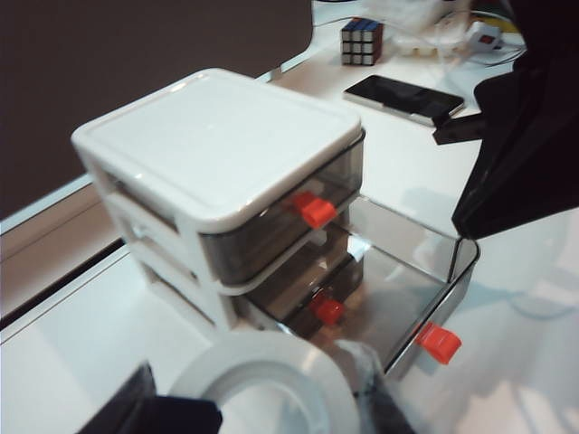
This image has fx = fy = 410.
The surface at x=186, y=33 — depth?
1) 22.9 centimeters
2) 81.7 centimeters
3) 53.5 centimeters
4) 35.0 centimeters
3
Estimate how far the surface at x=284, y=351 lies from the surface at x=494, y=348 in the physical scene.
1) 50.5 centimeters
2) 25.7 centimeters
2
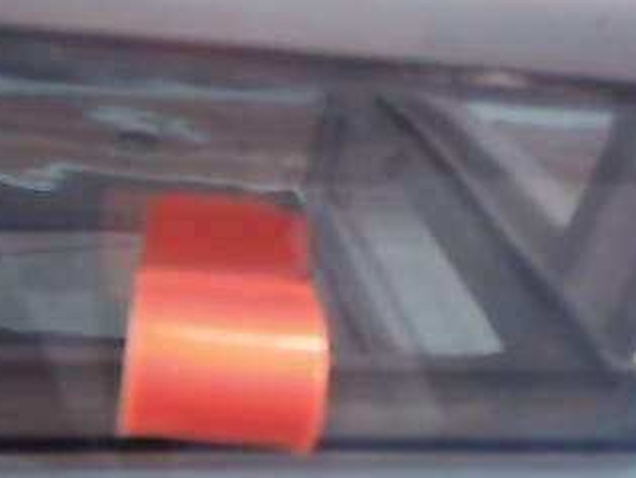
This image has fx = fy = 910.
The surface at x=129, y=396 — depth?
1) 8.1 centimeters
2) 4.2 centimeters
1
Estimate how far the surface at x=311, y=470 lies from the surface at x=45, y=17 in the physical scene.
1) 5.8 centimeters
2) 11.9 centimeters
1
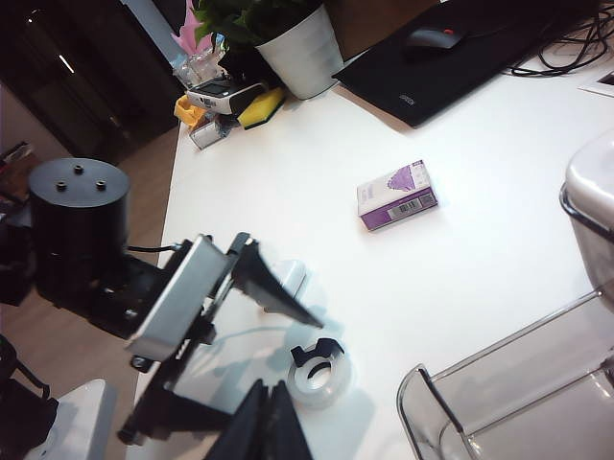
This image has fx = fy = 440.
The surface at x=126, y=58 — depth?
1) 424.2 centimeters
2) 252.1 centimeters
1
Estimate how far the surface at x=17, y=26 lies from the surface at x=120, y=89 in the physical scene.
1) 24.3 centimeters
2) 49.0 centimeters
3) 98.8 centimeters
3
